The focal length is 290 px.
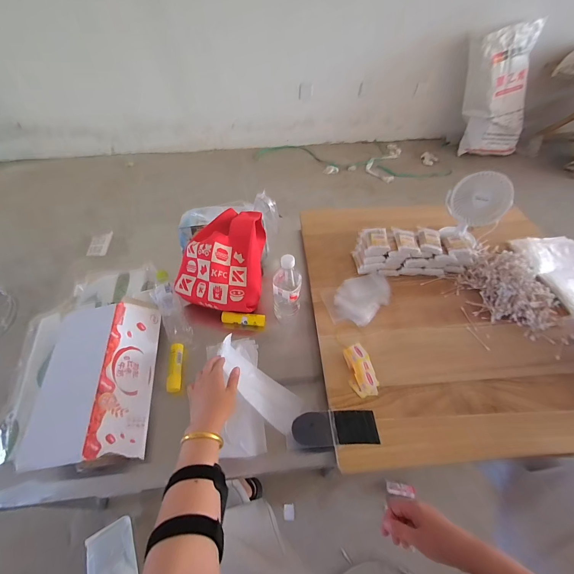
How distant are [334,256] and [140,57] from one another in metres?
1.947

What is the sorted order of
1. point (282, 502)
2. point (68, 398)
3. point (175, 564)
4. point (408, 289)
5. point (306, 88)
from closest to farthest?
1. point (175, 564)
2. point (68, 398)
3. point (408, 289)
4. point (282, 502)
5. point (306, 88)

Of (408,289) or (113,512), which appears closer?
(408,289)

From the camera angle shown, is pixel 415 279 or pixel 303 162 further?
pixel 303 162

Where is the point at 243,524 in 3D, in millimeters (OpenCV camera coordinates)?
(-80, 440, 540)

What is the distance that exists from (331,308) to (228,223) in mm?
351

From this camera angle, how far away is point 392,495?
0.910m

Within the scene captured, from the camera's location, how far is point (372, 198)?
185.6 cm

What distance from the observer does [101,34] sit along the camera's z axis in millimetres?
1736

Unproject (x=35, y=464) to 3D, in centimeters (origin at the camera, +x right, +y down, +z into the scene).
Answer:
(-46.7, 33.0, 54.2)

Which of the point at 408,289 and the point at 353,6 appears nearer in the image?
the point at 408,289

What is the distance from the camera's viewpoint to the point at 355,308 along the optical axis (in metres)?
0.746

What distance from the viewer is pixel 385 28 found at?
1836mm

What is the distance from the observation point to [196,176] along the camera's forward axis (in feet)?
6.864

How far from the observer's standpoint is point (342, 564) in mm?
833

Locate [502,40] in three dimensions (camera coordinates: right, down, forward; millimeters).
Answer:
(1299, -1490, 1761)

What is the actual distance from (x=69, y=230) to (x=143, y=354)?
1.437 m

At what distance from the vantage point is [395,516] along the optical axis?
473mm

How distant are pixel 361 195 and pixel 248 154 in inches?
33.54

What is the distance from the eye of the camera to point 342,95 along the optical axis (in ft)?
6.693

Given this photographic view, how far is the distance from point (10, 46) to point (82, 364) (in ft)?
7.166

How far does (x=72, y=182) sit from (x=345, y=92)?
1.941 m

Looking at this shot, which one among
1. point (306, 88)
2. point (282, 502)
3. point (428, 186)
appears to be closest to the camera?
point (282, 502)
